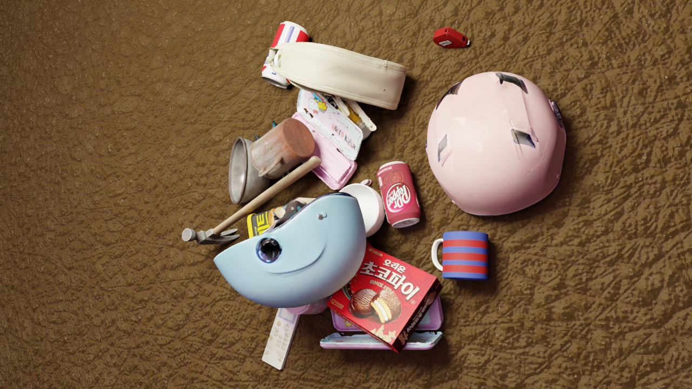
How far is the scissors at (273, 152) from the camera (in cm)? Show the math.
Opposite edges: (277, 124), (277, 178)
Physical size across the view ≈ 12.0 cm
Size in the image = 178 − 124 = 54 px
Focal length ≈ 500 px
Distance = focal length × physical size ÷ size in the image = 500 × 12.0 ÷ 54 = 111.1 cm
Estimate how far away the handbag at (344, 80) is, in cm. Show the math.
Opposite edges: (268, 54), (403, 87)
Physical size across the view ≈ 26.6 cm
Size in the image = √((403 − 268)² + (87 − 54)²) = 139 px
Distance = focal length × physical size ÷ size in the image = 500 × 26.6 ÷ 139 = 95.7 cm
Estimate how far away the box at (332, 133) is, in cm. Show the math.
Opposite edges: (293, 115), (355, 170)
Physical size across the view ≈ 17.2 cm
Size in the image = √((355 − 293)² + (170 − 115)²) = 83 px
Distance = focal length × physical size ÷ size in the image = 500 × 17.2 ÷ 83 = 103.6 cm
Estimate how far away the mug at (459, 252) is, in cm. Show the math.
Opposite edges: (430, 254), (488, 254)
Physical size across the view ≈ 9.8 cm
Size in the image = 488 − 430 = 58 px
Distance = focal length × physical size ÷ size in the image = 500 × 9.8 ÷ 58 = 84.5 cm
